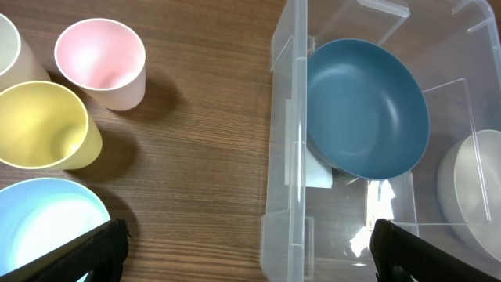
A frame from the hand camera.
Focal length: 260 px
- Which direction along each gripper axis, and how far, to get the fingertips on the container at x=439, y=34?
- Right 274 mm; up 52 mm; forward 328 mm.
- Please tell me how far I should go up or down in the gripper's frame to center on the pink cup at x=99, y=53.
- Up 37 mm.
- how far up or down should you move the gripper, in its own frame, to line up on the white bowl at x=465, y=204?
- Down 139 mm.
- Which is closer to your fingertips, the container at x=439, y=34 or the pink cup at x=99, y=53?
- The pink cup.
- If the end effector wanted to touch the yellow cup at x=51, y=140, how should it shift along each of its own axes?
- Left 219 mm; down 48 mm; forward 177 mm.
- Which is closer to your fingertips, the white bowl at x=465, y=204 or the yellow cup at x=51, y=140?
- The yellow cup.
